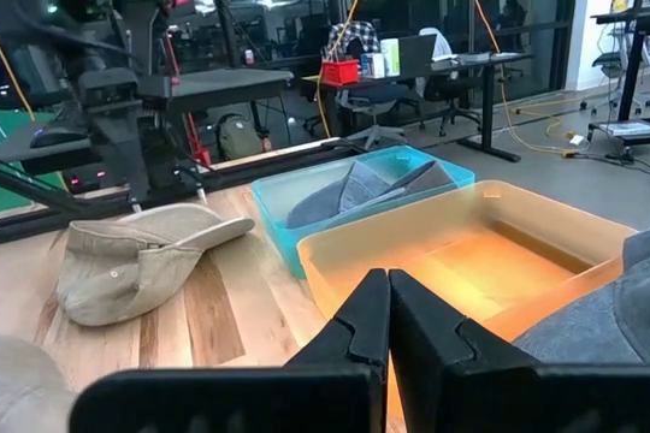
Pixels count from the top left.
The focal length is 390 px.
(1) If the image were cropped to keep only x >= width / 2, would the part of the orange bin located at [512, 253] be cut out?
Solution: No
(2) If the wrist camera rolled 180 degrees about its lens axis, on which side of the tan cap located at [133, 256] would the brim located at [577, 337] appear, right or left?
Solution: Left
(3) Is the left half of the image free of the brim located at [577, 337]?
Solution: Yes
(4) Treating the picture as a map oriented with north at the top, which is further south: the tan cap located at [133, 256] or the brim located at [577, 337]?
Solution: The brim
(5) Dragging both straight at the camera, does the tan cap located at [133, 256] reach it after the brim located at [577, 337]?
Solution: Yes
